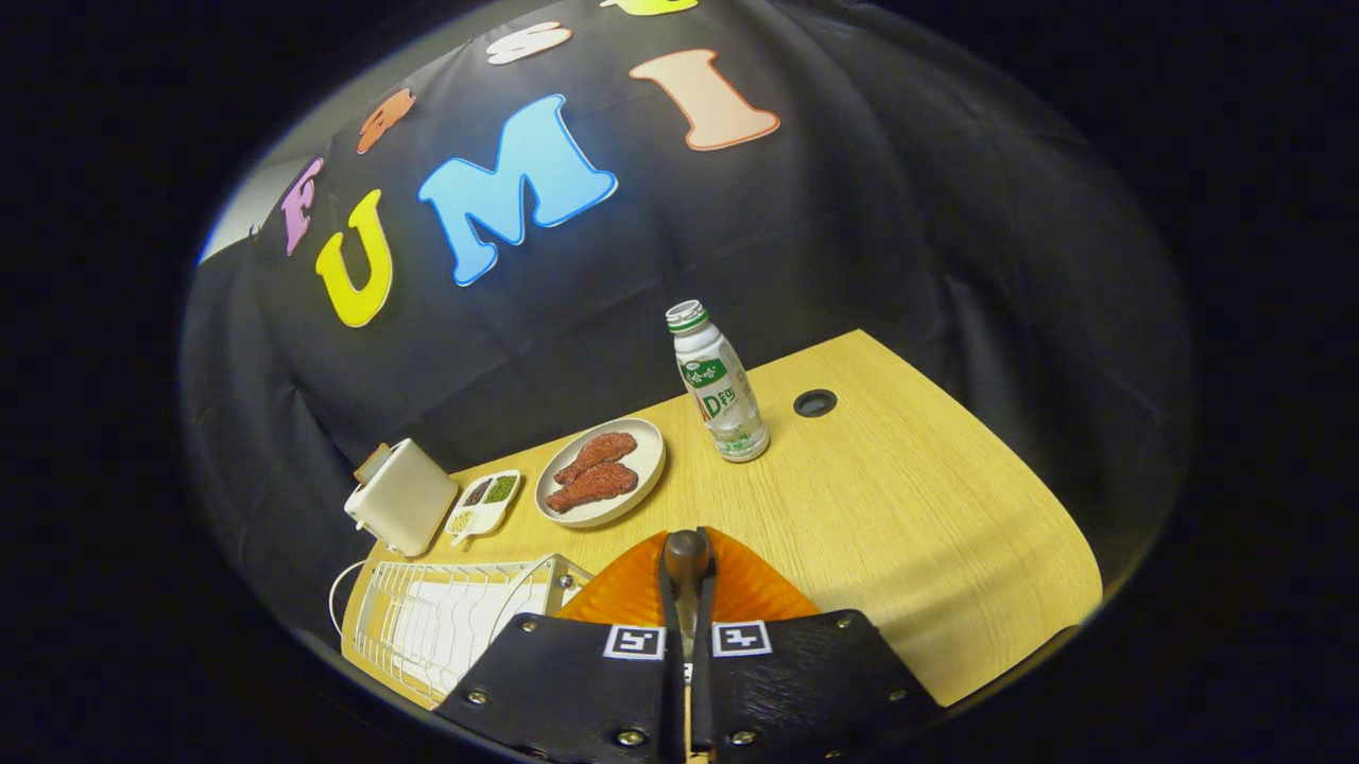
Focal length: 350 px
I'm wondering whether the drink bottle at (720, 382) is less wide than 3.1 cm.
No
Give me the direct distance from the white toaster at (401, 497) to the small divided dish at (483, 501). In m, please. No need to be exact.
The distance is about 0.16 m.
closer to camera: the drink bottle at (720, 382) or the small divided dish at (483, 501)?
The drink bottle, by the look of it.
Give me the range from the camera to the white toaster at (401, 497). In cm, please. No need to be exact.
Somewhere near 42 cm.
